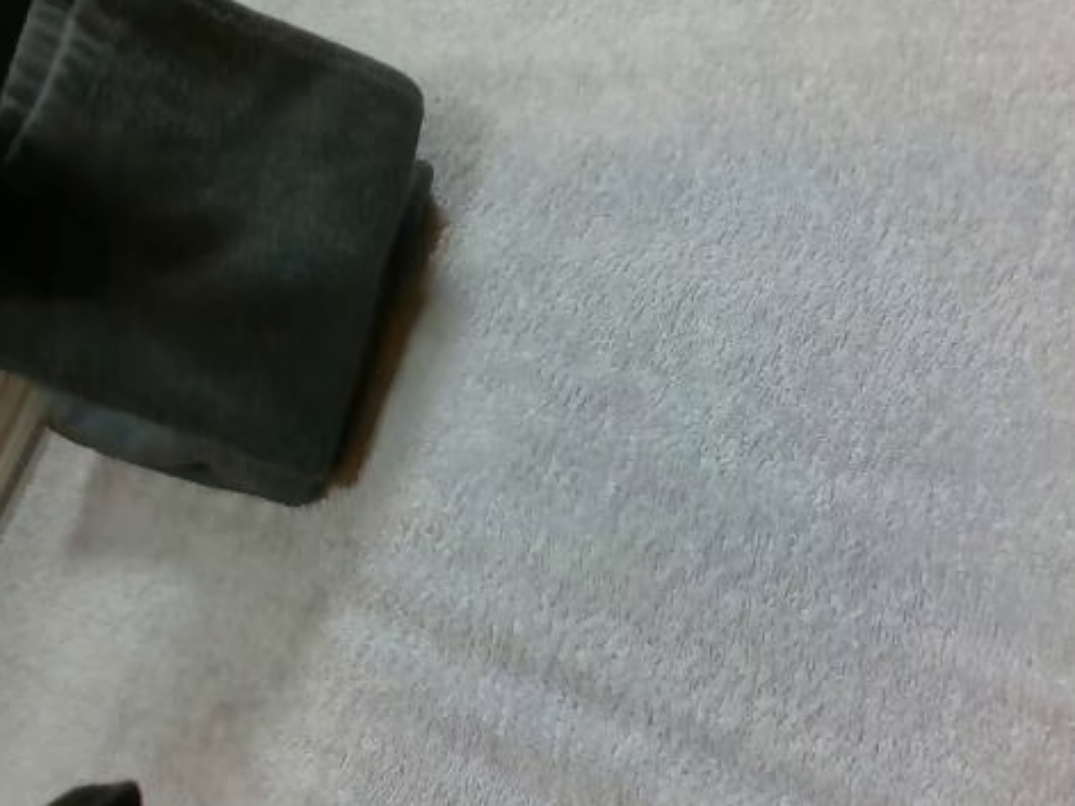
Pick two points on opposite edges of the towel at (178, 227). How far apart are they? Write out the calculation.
True span ≈ 14.4 cm
Endpoints: (7, 172), (385, 295)
Span in pixels = √((385 − 7)² + (295 − 172)²) = 398 px
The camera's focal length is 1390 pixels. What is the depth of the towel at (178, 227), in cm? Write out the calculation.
Distance = focal length × true span ÷ span in pixels = 1390 × 14.4 ÷ 398 = 50.3 cm
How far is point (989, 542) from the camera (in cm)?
38.6
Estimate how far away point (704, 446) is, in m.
0.450
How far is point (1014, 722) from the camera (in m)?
0.364
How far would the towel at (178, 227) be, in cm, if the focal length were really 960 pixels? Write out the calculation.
Distance = focal length × true span ÷ span in pixels = 960 × 14.4 ÷ 398 = 34.7 cm
